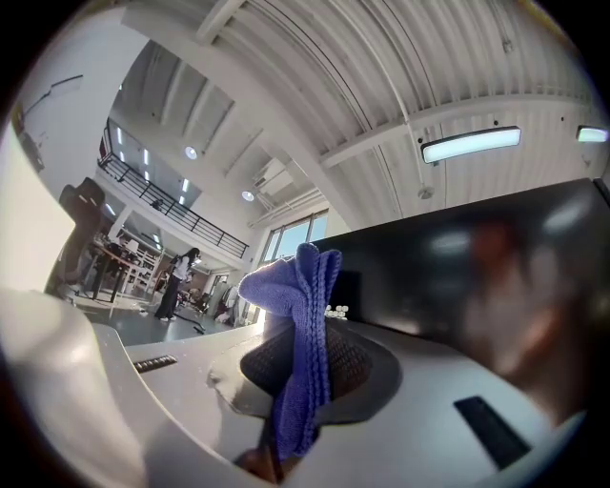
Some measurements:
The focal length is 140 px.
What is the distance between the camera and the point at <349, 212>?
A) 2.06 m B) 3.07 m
A
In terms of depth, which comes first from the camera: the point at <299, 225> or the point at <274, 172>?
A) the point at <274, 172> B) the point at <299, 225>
A
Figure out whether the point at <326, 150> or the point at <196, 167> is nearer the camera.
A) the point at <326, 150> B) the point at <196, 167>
A
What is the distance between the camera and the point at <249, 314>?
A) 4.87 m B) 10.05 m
A
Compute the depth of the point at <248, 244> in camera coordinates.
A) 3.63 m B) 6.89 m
B
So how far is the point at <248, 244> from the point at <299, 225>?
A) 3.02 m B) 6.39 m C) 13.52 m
A
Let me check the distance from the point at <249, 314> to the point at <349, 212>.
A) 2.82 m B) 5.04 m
B
